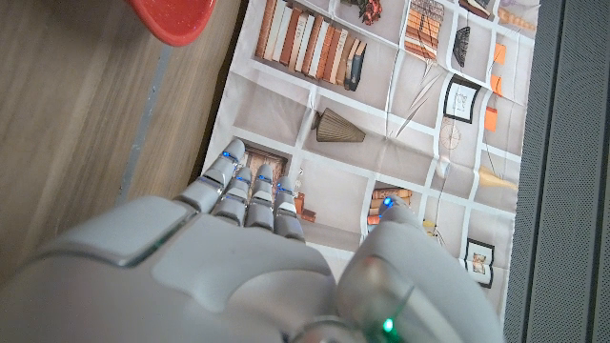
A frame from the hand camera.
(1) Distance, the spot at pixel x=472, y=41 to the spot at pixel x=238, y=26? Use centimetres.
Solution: 65 centimeters
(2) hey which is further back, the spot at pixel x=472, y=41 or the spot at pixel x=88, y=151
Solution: the spot at pixel x=472, y=41
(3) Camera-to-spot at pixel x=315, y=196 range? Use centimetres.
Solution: 50 centimeters
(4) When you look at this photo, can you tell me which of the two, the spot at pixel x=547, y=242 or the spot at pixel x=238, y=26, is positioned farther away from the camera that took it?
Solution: the spot at pixel x=547, y=242
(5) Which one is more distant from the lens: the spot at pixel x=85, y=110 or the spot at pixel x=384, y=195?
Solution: the spot at pixel x=384, y=195
